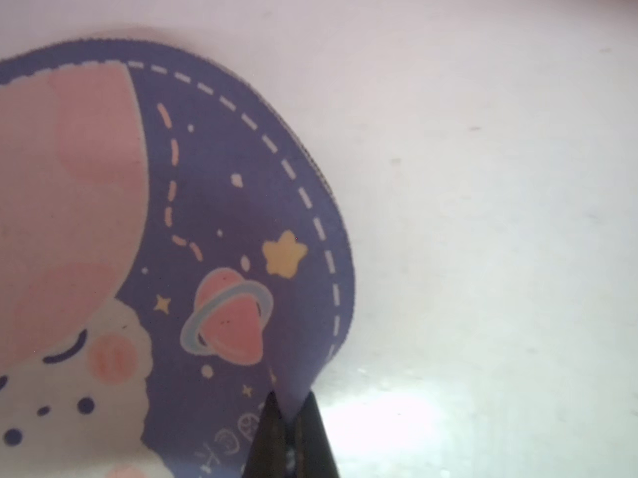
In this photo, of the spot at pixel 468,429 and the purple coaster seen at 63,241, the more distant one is the spot at pixel 468,429.
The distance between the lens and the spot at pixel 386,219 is 5.1 inches.
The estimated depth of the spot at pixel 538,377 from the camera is 5.9 inches.
